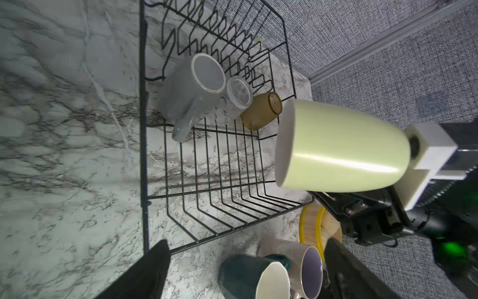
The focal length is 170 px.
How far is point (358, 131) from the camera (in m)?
0.123
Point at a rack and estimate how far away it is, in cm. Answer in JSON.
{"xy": [206, 185], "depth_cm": 33.0}
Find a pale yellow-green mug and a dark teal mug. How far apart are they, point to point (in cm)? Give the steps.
Pale yellow-green mug: at (341, 151), depth: about 11.9 cm
Dark teal mug: at (253, 277), depth: about 24.9 cm
Gap in the image plane: about 18.4 cm
Depth gap = 24.9 - 11.9 = 13.0 cm
Straight-line distance = sqrt(gap in the image plane^2 + depth gap^2) = sqrt(18.4^2 + 13.0^2) = 22.5 cm
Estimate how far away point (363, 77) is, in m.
0.683
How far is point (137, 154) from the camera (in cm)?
26.0
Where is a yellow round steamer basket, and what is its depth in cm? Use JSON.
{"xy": [312, 212], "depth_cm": 51.4}
